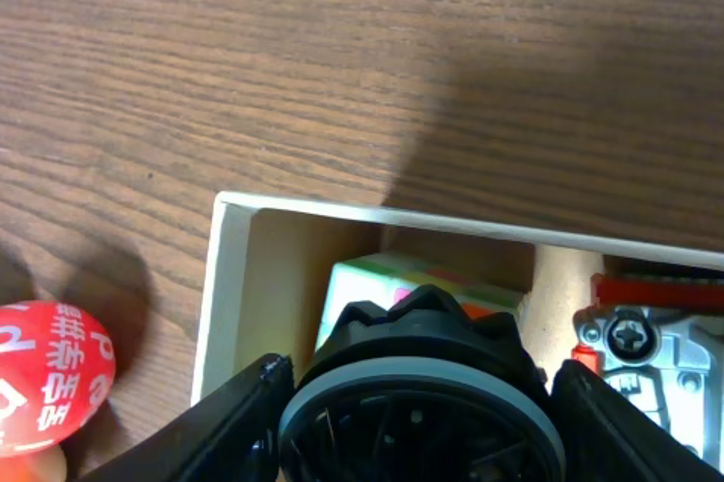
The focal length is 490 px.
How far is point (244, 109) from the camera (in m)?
0.220
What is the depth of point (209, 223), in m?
0.227
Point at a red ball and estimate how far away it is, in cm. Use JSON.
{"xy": [28, 355], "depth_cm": 18.9}
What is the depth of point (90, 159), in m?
0.244
